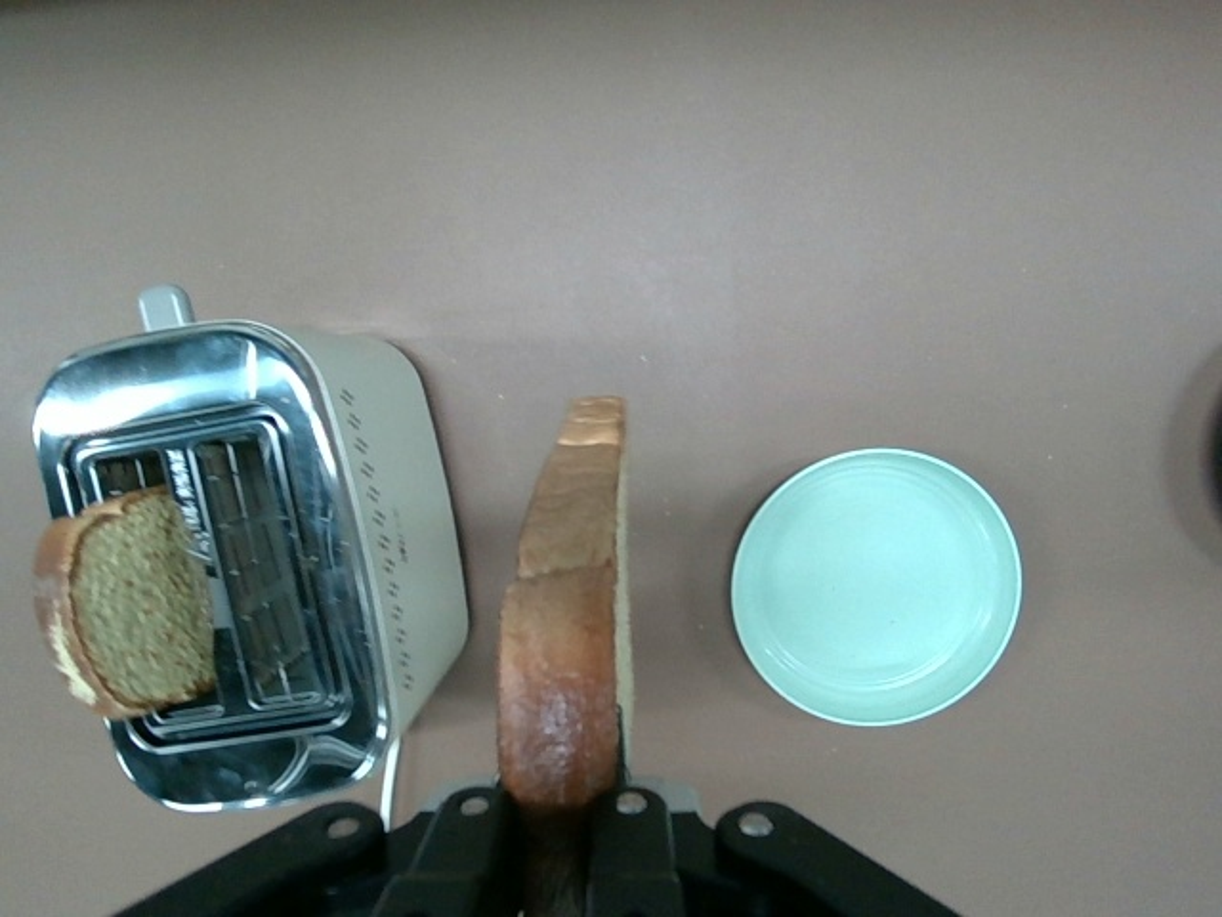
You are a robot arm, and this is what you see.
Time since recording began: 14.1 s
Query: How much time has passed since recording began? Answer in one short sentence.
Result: 14.1 seconds have passed since recording began.
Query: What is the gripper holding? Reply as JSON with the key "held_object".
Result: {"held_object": "slice of bread"}
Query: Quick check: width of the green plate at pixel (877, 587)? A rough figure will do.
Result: Probably around 8 inches.
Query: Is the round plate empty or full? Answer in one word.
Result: Empty
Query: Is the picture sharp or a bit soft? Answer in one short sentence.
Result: The picture is a bit soft and grainy.
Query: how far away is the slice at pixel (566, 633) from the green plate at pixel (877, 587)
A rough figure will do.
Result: That's roughly 18 inches.
